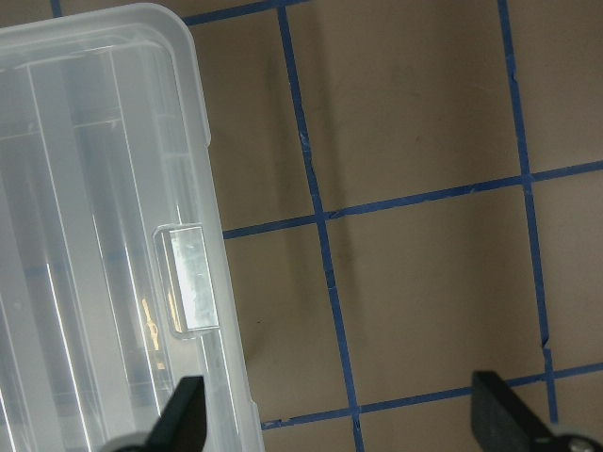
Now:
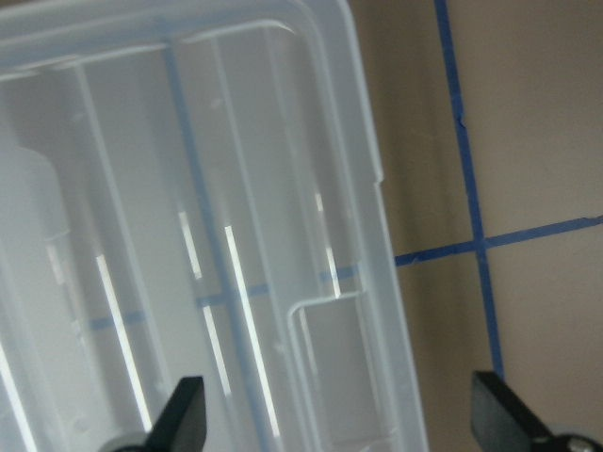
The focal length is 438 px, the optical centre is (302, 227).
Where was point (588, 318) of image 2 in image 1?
out of view
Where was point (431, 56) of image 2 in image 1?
[490, 23]
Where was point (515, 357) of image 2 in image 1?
[554, 276]
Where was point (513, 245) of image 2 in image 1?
[555, 180]
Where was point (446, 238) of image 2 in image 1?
[498, 173]
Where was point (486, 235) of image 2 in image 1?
[532, 171]
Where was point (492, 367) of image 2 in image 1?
[534, 284]
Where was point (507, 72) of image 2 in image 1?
[552, 37]
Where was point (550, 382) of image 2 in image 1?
[584, 299]
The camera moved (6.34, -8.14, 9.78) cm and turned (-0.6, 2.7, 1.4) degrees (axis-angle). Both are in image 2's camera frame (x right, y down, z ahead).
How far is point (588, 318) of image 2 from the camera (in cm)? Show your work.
Match in image 1: out of view, so can't triangulate
Estimated depth ~ 42.0 cm
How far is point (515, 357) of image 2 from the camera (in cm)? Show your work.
Match in image 1: (554, 276)
Lens distortion: small
Corrected for the turn = (554, 276) rotated by (0.6, -2.7, -1.4) degrees = (528, 264)
Disparity in y = 264 - 357 = -93 px
Pixels from centre = 264 - 227 = 37 px
Depth = (focal length * move down - pixels from centre * move ahead) / disparity = (438 * (-8.14) - 37 * 9.78) / (-93) = (-3565.32 - 361.86) / (-93) = -3927.18 / (-93) = 42.2 cm
